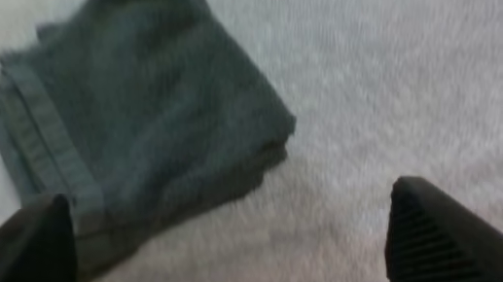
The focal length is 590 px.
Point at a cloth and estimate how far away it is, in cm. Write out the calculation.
Location: (136, 113)
Edge pixels: (20, 195), (233, 40)
Size in pixels = √((233 − 20)² + (195 − 40)²) = 263 px
Real size ≈ 15.6 cm
Distance = focal length × real size ÷ size in pixels = 590 × 15.6 ÷ 263 = 35.0 cm
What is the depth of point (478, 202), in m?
0.349
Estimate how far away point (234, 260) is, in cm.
35.7
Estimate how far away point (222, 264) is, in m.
0.357
